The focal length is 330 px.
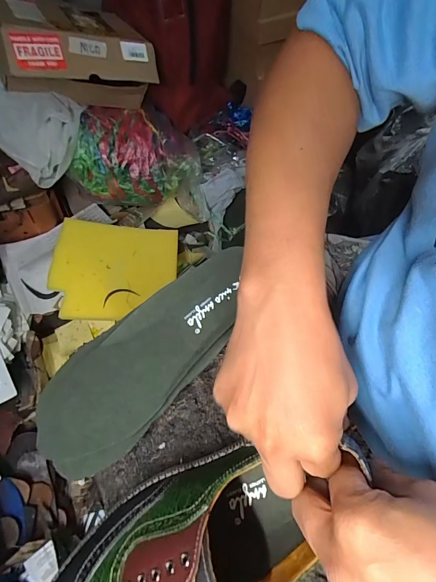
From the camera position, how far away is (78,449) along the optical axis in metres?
0.302

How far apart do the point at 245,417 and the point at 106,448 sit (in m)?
0.167

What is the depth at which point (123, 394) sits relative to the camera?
1.006 feet

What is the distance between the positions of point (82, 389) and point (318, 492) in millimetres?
225

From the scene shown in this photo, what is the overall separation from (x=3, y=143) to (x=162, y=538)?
0.710 m

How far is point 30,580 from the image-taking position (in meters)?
0.537

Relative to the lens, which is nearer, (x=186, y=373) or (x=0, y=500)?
(x=186, y=373)

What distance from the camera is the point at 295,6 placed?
0.657m

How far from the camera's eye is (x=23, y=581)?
540mm

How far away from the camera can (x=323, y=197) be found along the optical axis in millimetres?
230

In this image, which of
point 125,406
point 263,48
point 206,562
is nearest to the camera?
point 206,562

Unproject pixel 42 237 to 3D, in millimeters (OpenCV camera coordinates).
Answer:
(-446, -135, 828)

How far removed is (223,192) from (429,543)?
0.790 m

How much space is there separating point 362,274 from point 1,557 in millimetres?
732

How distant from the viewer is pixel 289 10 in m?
0.654

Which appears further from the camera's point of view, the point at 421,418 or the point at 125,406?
the point at 125,406

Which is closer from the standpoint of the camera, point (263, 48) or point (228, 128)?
point (263, 48)

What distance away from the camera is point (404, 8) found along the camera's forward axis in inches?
7.64

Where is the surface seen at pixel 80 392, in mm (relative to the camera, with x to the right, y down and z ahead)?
(-133, 98, 316)

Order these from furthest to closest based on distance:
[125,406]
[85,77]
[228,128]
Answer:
[228,128]
[85,77]
[125,406]

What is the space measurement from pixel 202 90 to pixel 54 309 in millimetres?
607

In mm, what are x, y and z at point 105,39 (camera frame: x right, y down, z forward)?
(-200, -447, 581)

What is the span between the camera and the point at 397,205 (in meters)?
0.726
